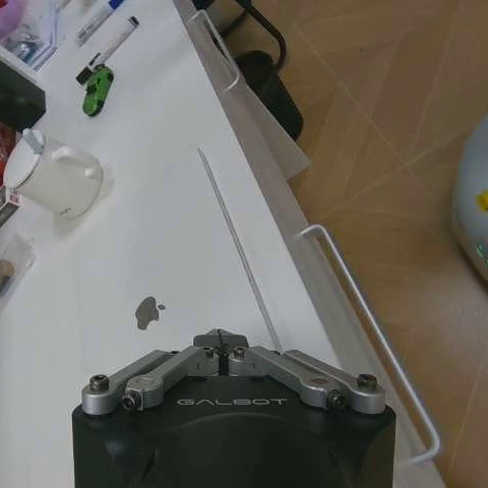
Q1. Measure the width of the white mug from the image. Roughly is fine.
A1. 12cm, roughly.

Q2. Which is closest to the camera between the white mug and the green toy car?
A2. The white mug is closer.

